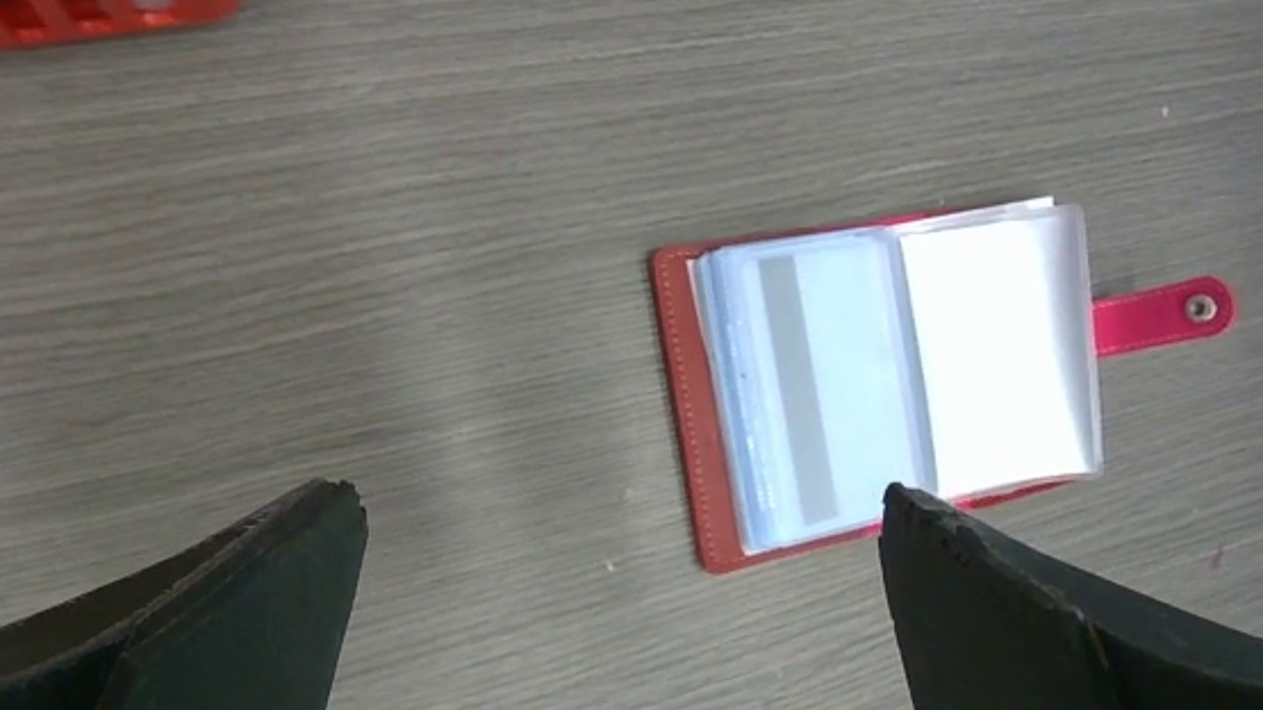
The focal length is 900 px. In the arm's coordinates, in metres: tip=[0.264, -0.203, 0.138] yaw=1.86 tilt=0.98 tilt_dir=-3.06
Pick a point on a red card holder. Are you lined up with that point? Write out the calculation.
Red card holder: pixel (1191, 310)
Spot straight below the gripper: (502, 485)
Offset right in the image ≈ 0.244 m
Offset up in the image ≈ 0.061 m
Image right, in the arm's axes = (cos(yaw), sin(yaw)) = (cos(1.86), sin(1.86)) = (-0.285, 0.958)
Image up, in the arm's axes = (-sin(yaw), cos(yaw)) = (-0.958, -0.285)
Move = offset right × image right + offset up × image up = 0.244 × (-0.285, 0.958) + 0.061 × (-0.958, -0.285) = (-0.128, 0.216) m
New position = tip + move = (0.264, -0.203) + (-0.128, 0.216) = (0.136, 0.013) m
Length of the move = √((-0.128)² + 0.216²) = 0.251 m
Lined up (within 0.02 m)? 0.251 ≥ 0.02, so no
